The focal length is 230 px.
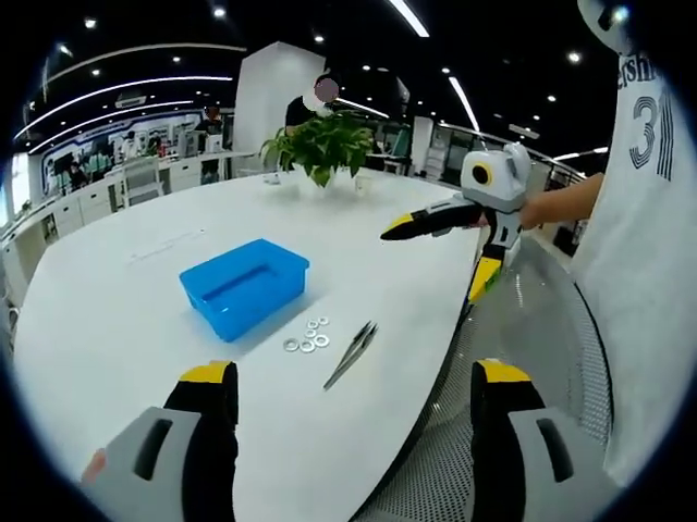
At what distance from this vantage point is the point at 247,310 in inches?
10.02

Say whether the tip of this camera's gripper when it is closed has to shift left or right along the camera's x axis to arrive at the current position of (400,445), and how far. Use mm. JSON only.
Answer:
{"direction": "right", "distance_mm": 45}

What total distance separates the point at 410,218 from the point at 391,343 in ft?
0.53

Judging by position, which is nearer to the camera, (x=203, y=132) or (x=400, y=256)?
(x=400, y=256)

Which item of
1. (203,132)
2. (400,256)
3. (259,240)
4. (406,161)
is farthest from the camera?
(203,132)

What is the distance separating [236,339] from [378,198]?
2.770 ft

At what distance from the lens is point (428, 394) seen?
0.712 ft

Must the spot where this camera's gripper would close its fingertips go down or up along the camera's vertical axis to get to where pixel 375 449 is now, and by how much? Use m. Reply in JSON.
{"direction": "down", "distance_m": 0.115}

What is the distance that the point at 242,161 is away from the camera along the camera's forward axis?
2806 mm

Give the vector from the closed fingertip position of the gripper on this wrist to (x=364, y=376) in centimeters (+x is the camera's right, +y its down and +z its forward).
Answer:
(1.3, 6.9, 11.9)

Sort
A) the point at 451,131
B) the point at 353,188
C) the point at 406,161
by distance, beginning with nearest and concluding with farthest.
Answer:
the point at 353,188 → the point at 406,161 → the point at 451,131

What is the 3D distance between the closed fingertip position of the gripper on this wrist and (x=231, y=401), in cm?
6.8

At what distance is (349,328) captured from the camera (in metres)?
0.30

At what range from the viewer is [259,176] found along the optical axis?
3.758 ft

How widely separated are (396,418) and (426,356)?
98 mm

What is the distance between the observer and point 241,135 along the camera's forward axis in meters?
2.75

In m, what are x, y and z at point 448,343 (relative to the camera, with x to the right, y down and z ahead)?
(0.139, 0.113, 0.289)

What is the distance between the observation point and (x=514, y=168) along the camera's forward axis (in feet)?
0.60

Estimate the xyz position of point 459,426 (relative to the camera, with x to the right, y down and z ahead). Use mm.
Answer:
(119, 179, 181)

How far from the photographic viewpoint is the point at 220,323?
0.729ft

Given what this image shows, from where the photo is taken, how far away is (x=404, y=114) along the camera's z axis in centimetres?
175.3

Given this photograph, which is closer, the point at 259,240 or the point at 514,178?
the point at 514,178

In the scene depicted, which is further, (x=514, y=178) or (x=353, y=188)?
(x=353, y=188)

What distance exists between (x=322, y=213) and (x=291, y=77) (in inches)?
121.74

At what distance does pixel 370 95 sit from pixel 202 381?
18.243 feet

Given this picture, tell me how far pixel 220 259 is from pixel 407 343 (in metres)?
0.30

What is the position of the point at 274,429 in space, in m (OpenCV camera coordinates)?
(-0.070, 0.156, 0.165)
